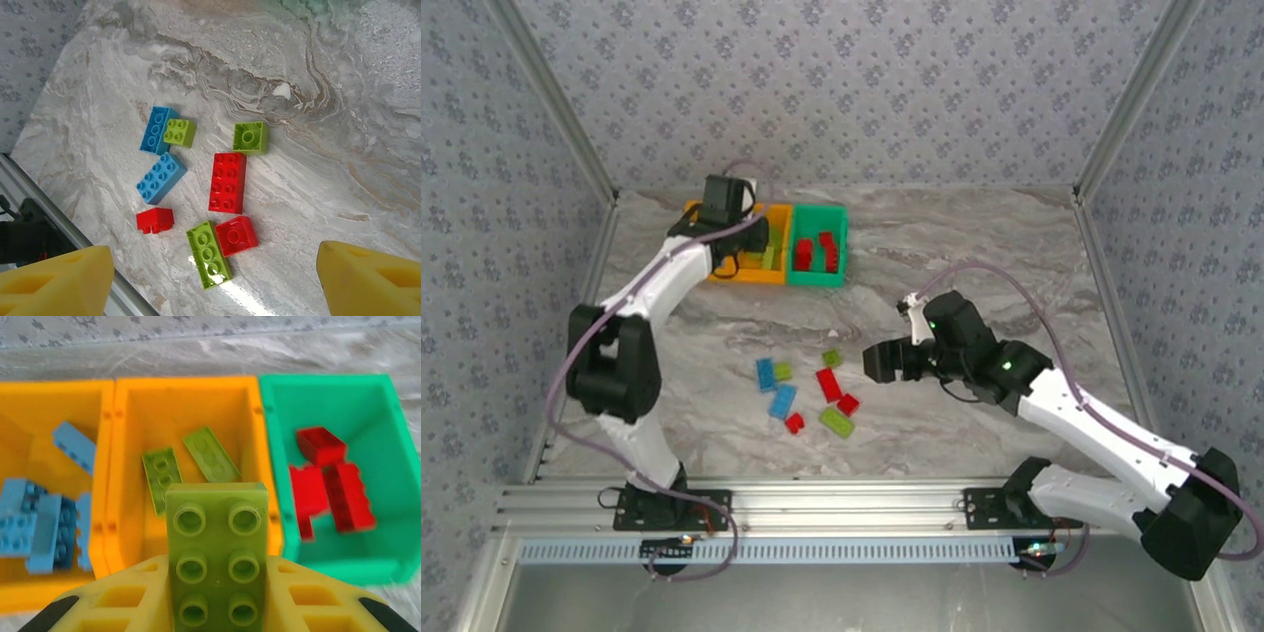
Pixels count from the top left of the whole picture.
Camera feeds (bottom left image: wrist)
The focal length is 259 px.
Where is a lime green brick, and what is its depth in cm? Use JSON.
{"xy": [217, 546], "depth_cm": 7.8}
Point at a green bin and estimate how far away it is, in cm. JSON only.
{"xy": [342, 395], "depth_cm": 23.8}
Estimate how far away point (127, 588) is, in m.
0.070
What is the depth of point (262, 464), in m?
0.196
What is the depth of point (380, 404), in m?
0.230
